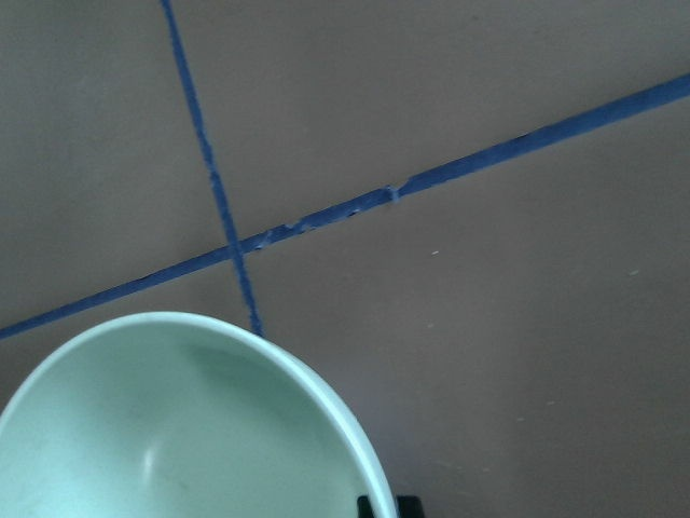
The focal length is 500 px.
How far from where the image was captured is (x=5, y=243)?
1.592 feet

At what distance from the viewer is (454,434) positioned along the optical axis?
298mm

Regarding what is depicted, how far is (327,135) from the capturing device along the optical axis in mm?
322

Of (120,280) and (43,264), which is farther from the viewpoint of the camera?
(43,264)

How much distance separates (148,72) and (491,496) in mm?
383

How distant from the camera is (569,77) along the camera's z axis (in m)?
0.258

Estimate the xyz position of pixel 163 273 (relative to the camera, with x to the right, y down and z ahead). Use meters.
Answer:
(-0.144, 0.013, 0.392)

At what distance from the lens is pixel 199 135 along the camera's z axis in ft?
1.209

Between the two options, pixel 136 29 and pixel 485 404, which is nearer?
pixel 485 404

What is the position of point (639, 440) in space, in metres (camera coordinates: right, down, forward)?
(0.151, 0.094, 0.255)

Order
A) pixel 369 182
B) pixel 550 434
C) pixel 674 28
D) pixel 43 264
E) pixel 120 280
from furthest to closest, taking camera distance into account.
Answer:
pixel 43 264
pixel 120 280
pixel 369 182
pixel 550 434
pixel 674 28

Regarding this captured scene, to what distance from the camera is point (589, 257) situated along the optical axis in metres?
0.260

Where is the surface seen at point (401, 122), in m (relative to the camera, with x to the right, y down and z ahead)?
(0.033, -0.081, 0.300)

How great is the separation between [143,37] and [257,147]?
14.1 centimetres

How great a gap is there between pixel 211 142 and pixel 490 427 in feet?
0.878

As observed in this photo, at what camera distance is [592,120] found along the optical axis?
0.255 metres

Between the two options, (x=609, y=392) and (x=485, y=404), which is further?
(x=485, y=404)

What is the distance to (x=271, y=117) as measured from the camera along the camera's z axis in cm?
34.0

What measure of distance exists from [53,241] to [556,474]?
0.442 meters

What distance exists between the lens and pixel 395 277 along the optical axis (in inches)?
12.12

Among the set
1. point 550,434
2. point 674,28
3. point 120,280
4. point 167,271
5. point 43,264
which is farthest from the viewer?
point 43,264

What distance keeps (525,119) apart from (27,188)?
0.440 m

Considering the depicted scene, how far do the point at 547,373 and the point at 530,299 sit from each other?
0.042 meters
